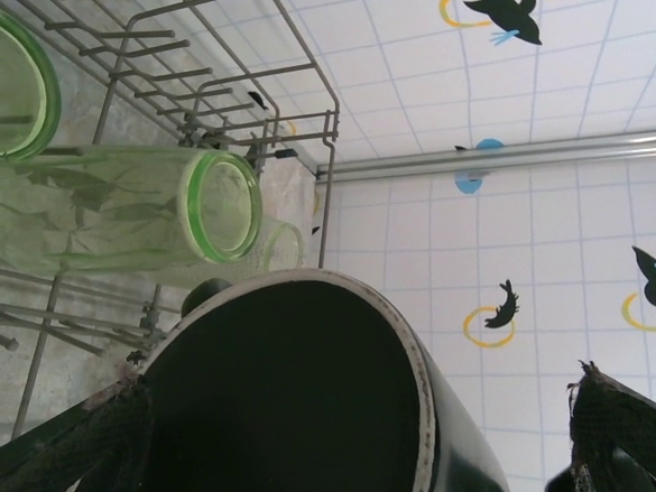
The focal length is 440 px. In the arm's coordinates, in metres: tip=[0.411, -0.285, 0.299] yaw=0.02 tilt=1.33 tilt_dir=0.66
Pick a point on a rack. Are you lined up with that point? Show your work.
Rack: pixel (177, 98)
Where the gripper would land, going straight down: (290, 393)
Error right in the image ≈ 0.194 m (measured in the arm's xy plane; from this camera angle, the point appears left of the landing spot)
Error up in the image ≈ 0.197 m
Image right, in the arm's axes = (cos(yaw), sin(yaw)) = (cos(0.02), sin(0.02)) = (1.000, 0.020)
Image up, in the arm's axes = (-sin(yaw), cos(yaw)) = (-0.020, 1.000)
Move = error right × image right + error up × image up = 0.194 × (1.000, 0.020) + 0.197 × (-0.020, 1.000) = (0.190, 0.201) m
Target = tip + move = (0.411, -0.285) + (0.190, 0.201) = (0.601, -0.084) m
Distance to move = √(0.190² + 0.201²) = 0.277 m
Lined up (within 0.02 m)? 0.277 ≥ 0.02, so no
